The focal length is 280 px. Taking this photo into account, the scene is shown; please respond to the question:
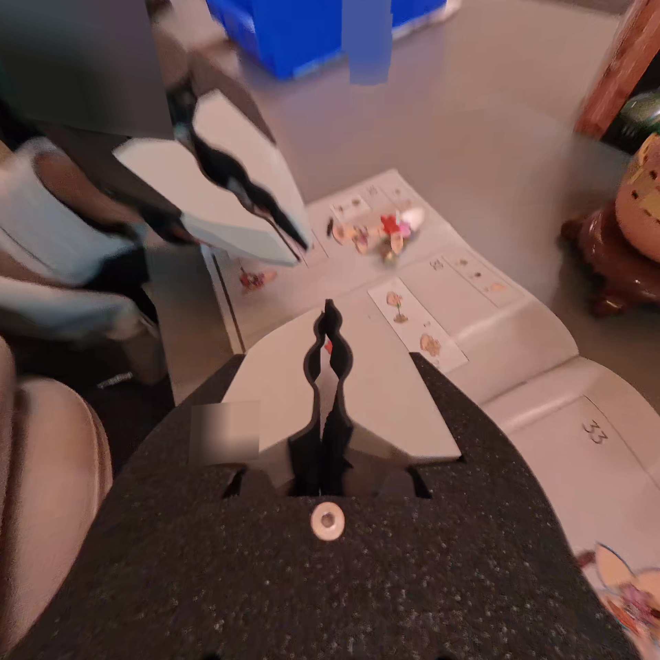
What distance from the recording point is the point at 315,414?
0.074 m

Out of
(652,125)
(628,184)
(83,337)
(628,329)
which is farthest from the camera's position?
(83,337)

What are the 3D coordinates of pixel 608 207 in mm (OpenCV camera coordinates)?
(162, -71, 161)

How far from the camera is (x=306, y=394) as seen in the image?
79 mm

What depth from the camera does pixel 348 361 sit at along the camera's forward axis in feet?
0.302

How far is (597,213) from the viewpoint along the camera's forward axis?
161mm

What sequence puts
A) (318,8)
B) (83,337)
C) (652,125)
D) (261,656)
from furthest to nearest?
1. (318,8)
2. (83,337)
3. (652,125)
4. (261,656)

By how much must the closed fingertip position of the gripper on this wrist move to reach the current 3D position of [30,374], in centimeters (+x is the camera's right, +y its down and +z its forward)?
(-24.6, 4.7, 8.6)

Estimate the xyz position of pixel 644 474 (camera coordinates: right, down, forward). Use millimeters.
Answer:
(137, 63, 121)

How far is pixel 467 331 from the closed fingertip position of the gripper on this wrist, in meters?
0.085

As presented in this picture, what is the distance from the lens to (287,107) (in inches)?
12.83

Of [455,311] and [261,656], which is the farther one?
[455,311]

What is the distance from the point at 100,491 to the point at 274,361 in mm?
182

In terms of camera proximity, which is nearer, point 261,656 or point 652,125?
point 261,656

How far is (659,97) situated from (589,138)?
0.516 feet

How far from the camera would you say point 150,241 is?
0.819 feet

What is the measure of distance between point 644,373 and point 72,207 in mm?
356

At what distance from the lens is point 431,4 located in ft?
1.216

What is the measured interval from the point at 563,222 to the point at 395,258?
10.8 centimetres

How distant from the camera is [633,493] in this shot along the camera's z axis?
0.388 feet

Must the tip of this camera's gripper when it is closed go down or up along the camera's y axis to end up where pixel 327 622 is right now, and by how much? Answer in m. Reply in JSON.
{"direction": "down", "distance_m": 0.051}

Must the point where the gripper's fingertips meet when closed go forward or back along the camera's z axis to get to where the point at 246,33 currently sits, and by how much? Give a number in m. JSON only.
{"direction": "forward", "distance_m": 0.187}

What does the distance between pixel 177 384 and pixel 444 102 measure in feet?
1.175

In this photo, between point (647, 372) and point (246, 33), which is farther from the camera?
point (246, 33)

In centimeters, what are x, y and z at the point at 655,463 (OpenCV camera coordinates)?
(14.3, 5.9, 12.2)

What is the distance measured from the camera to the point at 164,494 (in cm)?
5.7

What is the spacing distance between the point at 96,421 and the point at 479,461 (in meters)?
0.259
